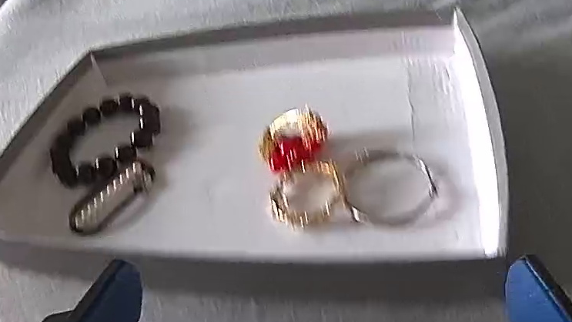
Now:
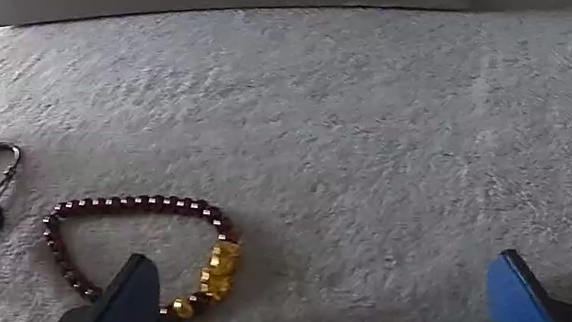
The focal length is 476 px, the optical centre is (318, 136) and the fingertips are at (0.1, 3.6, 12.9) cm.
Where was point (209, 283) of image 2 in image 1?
out of view
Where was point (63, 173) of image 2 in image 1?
out of view
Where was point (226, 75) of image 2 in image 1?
out of view
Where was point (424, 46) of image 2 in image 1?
out of view
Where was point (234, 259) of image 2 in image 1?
out of view
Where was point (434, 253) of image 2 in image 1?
out of view
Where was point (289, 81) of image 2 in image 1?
out of view
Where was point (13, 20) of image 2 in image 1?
[6, 262]
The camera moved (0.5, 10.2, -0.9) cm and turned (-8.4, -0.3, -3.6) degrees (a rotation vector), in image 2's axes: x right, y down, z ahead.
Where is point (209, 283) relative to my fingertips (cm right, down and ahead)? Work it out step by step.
Match in image 1: out of view, so can't triangulate
Depth by eye ≈ 12.8 cm
Right of the camera ≈ -3.1 cm
Down from the camera ≈ 4.2 cm
From the fingertips = (right, down, depth) − fingertips = (-3.1, 4.2, 12.8) − (0.1, 3.6, 12.9) = (-3.2, 0.6, -0.1) cm
Between the fingers? maybe
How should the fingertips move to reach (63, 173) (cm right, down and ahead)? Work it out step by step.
Match in image 1: out of view, so can't triangulate
Depth by eye ≈ 16.9 cm
Right of the camera ≈ -10.2 cm
Down from the camera ≈ 1.5 cm
From the fingertips = (right, down, depth) − fingertips = (-10.2, 1.5, 16.9) − (0.1, 3.6, 12.9) = (-10.3, -2.1, 4.0) cm
Between the fingers? no
